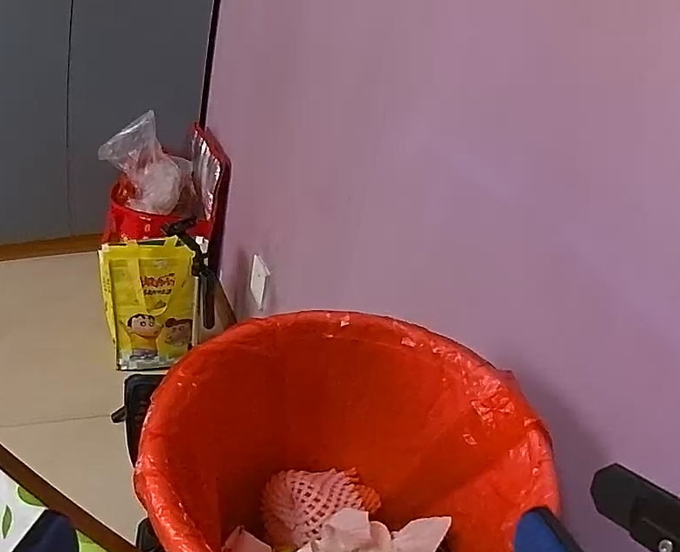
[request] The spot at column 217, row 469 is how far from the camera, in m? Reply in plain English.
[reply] From the viewpoint of this photo, the spot at column 217, row 469 is 0.358 meters away.
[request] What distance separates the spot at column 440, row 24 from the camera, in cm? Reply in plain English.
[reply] The depth of the spot at column 440, row 24 is 53.9 centimeters.
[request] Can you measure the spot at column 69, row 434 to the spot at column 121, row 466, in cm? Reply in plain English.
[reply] From the spot at column 69, row 434 to the spot at column 121, row 466 it is 14.9 centimeters.
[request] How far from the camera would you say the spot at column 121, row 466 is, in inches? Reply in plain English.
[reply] The spot at column 121, row 466 has a depth from the camera of 38.1 inches.
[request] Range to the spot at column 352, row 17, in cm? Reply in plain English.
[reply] The spot at column 352, row 17 is at a depth of 71.4 centimeters.
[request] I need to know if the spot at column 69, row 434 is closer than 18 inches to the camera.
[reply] no
